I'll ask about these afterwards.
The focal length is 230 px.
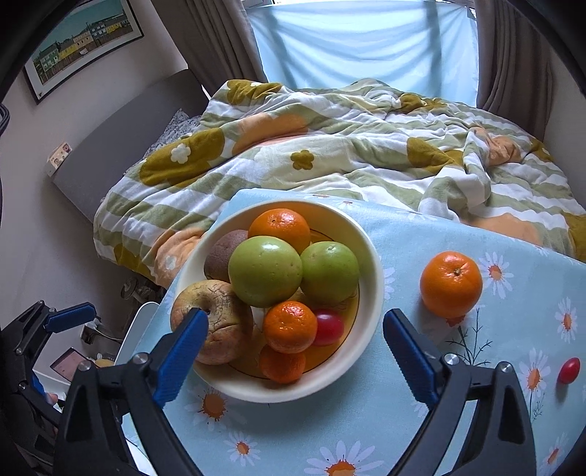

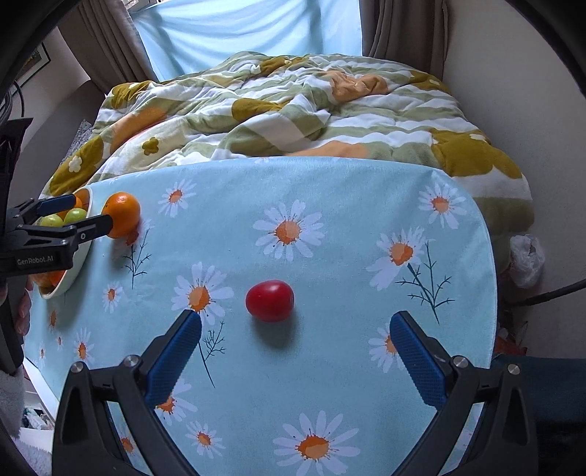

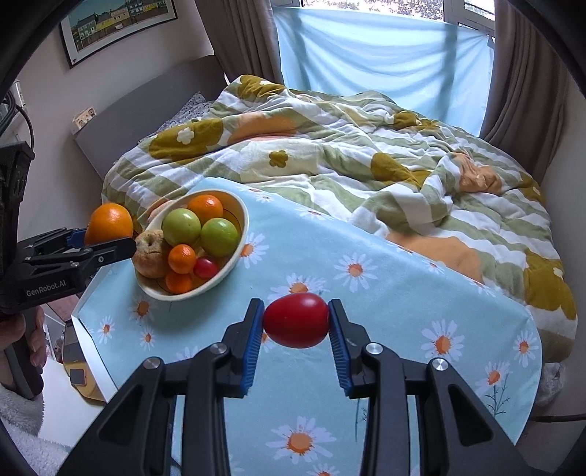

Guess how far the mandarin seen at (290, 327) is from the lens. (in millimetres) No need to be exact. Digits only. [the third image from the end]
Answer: 137
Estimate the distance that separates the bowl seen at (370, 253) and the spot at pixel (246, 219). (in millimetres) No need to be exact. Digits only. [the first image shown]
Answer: 140
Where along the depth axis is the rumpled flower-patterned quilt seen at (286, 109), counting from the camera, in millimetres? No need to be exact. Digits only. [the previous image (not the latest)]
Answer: 452
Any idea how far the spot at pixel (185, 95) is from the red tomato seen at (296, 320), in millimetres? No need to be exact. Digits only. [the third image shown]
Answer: 1524
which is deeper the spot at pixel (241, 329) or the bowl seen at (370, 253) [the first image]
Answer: bowl seen at (370, 253)
